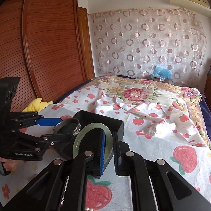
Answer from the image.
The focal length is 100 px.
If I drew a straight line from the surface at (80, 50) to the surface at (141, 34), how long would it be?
About 1.153m.
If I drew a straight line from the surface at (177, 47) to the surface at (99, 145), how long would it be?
About 1.981m.
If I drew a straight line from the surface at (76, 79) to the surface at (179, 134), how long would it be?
About 1.217m.
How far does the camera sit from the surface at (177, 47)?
1.192m.
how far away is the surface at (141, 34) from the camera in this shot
1.399m, roughly.
